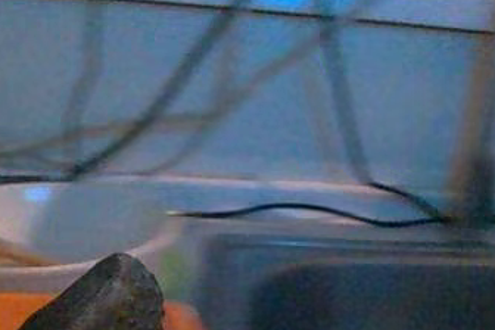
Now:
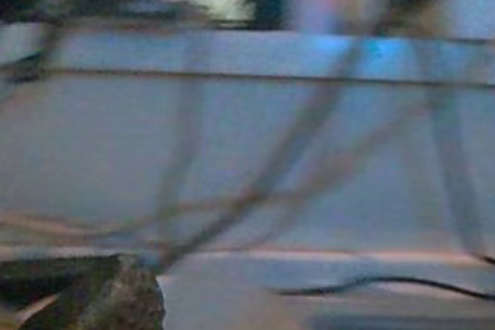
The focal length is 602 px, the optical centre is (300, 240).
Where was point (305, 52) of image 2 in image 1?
out of view
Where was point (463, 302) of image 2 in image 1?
[355, 227]
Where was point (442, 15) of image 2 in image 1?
out of view
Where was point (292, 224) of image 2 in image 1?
[194, 149]
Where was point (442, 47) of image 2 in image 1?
out of view
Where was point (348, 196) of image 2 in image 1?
[248, 123]
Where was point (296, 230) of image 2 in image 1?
[199, 155]
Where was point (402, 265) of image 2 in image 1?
[300, 192]
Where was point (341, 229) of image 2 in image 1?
[241, 155]
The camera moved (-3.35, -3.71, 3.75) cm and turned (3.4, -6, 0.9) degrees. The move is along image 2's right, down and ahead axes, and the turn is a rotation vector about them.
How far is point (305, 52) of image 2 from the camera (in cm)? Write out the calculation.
Match in image 1: out of view, so can't triangulate
Depth ≈ 48.8 cm
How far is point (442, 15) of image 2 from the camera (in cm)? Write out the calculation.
Match in image 1: out of view, so can't triangulate
Depth ≈ 48.5 cm
